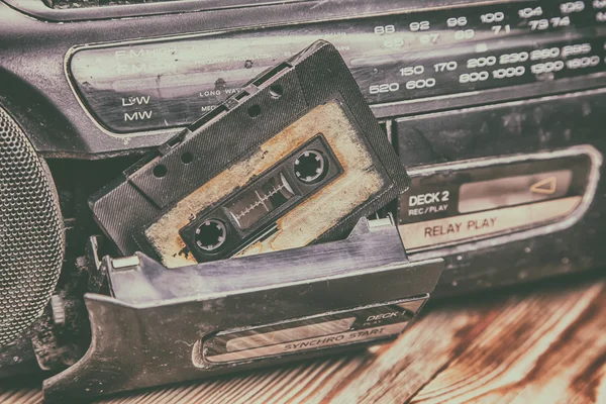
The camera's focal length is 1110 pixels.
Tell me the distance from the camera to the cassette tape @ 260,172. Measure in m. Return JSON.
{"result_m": 0.395}
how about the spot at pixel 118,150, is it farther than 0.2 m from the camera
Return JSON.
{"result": true}
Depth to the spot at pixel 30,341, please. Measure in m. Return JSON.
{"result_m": 0.397}
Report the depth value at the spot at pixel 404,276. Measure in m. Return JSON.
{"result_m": 0.382}
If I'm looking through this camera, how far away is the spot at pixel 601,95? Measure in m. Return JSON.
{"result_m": 0.436}
